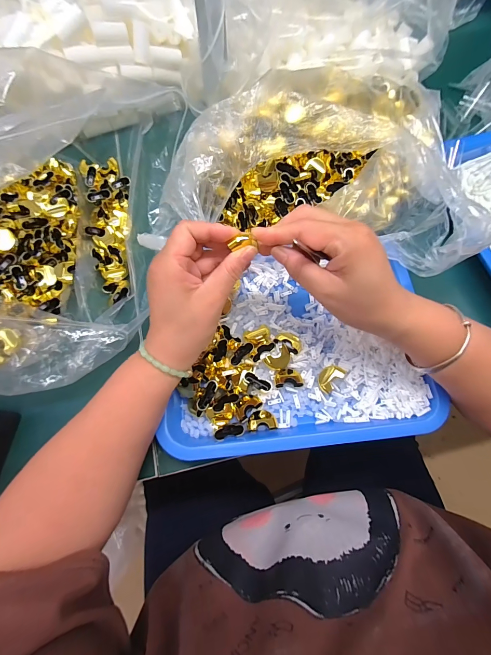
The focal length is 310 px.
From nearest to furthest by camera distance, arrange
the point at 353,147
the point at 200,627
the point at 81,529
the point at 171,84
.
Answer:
the point at 200,627 → the point at 81,529 → the point at 353,147 → the point at 171,84

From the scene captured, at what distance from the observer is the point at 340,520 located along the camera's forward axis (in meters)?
0.283

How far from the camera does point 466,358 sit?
0.251 m

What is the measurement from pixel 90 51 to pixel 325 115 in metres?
0.305

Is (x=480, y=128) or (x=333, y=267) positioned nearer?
(x=333, y=267)

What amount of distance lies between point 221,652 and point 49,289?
354 mm

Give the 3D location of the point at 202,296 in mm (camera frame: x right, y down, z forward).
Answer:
(-35, -26, 249)

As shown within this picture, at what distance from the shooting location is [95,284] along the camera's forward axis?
361 mm

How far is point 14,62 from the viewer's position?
0.343 m

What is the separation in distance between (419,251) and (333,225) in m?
0.162

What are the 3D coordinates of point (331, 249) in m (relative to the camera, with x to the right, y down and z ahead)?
(0.066, -0.059, 0.231)

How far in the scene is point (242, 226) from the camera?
368 mm

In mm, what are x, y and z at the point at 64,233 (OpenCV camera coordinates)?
(-217, -112, 366)

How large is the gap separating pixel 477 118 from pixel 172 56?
1.455 feet

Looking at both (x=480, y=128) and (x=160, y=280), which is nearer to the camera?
(x=160, y=280)

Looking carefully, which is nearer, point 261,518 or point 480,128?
point 261,518

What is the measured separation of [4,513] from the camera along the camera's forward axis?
23.2cm

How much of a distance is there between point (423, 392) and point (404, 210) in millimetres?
213

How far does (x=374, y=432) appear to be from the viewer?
294 millimetres

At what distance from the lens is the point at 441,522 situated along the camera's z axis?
0.258 meters

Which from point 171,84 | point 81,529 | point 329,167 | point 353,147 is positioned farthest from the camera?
point 171,84

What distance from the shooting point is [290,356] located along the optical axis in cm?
32.7

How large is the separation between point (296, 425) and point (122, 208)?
0.339 meters
